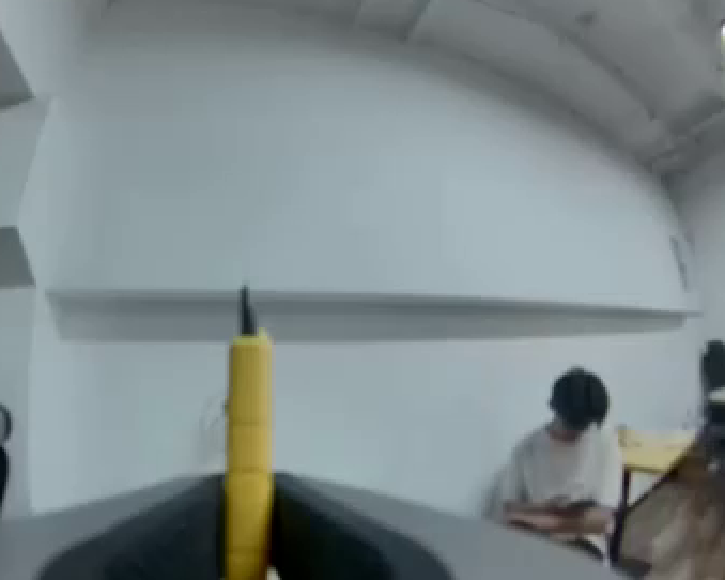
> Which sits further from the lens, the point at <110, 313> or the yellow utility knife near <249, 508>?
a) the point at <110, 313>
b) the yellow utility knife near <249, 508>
a)
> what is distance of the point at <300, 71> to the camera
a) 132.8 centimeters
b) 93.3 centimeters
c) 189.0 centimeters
a)
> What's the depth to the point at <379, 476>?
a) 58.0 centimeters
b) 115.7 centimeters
b)
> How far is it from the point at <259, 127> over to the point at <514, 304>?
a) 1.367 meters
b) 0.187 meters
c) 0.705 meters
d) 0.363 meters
a)
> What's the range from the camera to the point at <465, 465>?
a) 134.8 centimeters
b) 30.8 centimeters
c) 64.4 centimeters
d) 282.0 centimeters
a)
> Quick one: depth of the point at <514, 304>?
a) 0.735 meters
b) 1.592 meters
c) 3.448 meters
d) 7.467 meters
b)
